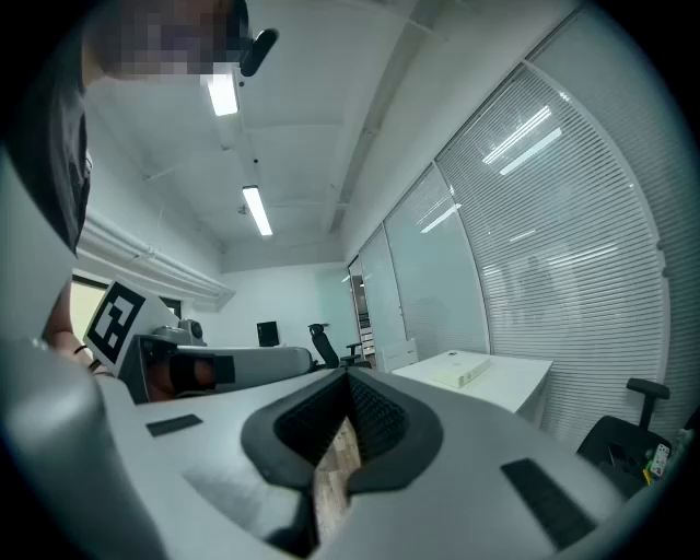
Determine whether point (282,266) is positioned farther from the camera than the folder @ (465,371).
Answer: yes
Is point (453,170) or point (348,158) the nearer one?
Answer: point (453,170)
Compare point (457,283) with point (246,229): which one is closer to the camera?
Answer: It looks like point (457,283) is nearer.
